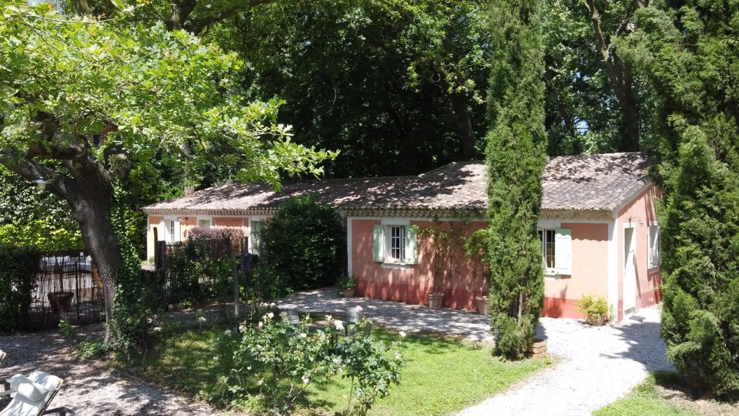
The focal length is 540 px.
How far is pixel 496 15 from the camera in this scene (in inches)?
390

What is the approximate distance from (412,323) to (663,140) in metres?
7.36

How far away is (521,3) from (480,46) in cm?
1381

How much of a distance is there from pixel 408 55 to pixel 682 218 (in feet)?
58.0

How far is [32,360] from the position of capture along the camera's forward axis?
1008 centimetres

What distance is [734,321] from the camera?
7256 mm

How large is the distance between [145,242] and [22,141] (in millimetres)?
21932

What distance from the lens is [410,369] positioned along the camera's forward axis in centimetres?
924

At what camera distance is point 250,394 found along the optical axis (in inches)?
309

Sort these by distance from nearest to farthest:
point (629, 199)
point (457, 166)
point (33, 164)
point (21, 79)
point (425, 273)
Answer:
1. point (21, 79)
2. point (33, 164)
3. point (629, 199)
4. point (425, 273)
5. point (457, 166)

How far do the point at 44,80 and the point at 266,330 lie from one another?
4385 mm

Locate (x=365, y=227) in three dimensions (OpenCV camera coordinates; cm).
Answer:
(-14, 63, 1795)

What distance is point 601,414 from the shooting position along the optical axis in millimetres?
7110

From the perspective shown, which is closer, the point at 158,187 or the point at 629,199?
the point at 629,199

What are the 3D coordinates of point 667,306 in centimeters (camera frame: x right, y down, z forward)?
(436, 144, 795)

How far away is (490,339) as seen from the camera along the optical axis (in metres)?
11.6

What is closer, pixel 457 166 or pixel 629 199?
pixel 629 199

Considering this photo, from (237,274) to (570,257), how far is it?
27.0ft

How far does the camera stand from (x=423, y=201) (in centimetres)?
1651

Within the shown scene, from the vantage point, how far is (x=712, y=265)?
7.41m

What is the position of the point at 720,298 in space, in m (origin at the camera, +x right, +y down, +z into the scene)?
(4.73, 1.21, 7.33)

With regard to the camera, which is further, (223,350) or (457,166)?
(457,166)

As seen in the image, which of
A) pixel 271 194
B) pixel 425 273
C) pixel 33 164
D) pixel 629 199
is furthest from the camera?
pixel 271 194
